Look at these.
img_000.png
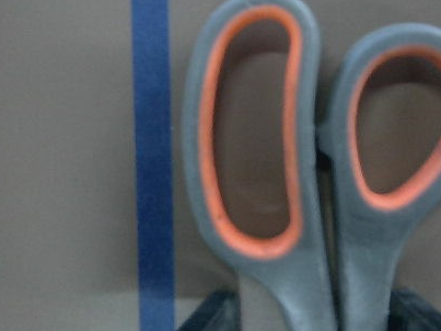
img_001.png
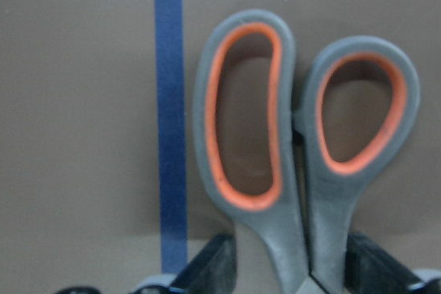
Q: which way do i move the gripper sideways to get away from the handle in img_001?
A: left
